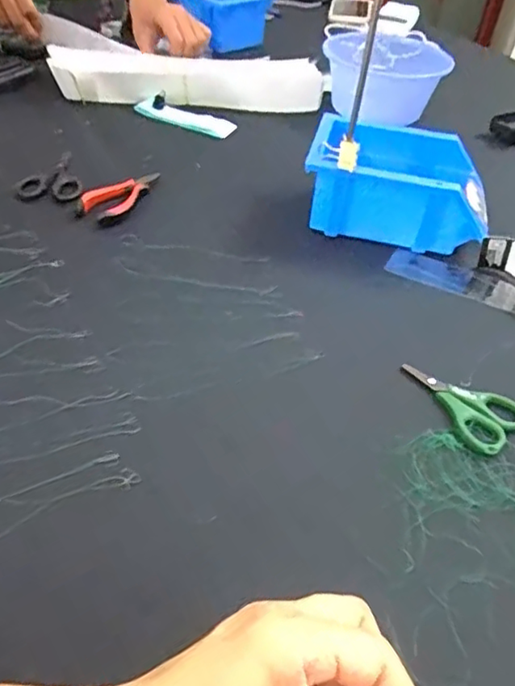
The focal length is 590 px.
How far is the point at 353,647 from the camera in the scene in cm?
20.8

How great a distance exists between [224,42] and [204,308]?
661mm

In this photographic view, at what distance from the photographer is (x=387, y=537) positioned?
363 mm

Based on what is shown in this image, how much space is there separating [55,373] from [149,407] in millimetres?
82

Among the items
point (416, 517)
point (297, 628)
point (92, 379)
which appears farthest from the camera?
point (92, 379)

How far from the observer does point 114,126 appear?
761 millimetres

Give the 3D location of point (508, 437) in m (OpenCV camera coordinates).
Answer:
(0.184, 0.069, 0.432)

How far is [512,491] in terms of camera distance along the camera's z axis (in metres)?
0.393

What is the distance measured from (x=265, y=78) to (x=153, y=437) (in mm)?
611

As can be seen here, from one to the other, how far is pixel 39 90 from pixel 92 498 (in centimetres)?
63.8

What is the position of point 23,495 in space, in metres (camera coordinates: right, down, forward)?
(-0.148, 0.097, 0.367)

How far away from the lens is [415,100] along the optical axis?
80.6cm

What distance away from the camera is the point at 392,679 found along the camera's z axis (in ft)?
0.696

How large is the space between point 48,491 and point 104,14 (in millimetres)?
935

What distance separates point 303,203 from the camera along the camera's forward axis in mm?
644

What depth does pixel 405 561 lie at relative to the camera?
35.2 centimetres

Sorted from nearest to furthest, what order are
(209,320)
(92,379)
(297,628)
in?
(297,628)
(92,379)
(209,320)

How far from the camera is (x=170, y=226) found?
23.31 inches

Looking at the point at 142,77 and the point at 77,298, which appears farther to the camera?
the point at 142,77

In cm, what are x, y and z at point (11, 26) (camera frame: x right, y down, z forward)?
(-33.1, -42.6, 80.9)

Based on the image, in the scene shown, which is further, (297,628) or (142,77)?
(142,77)

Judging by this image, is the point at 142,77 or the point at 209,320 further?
the point at 142,77

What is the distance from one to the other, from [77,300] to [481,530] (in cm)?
36.3
